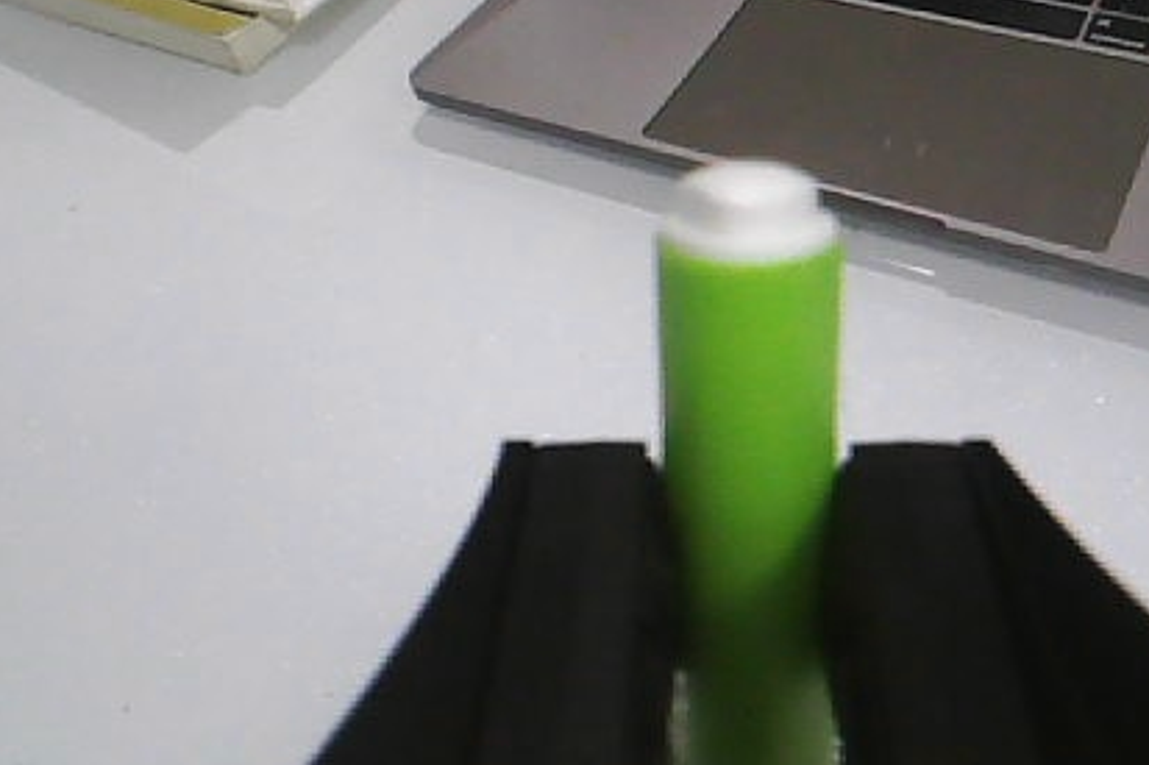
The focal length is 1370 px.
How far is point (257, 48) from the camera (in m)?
0.454
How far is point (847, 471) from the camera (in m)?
0.109
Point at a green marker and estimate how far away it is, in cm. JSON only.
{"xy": [749, 240], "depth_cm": 9.9}
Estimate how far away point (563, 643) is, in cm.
8.7
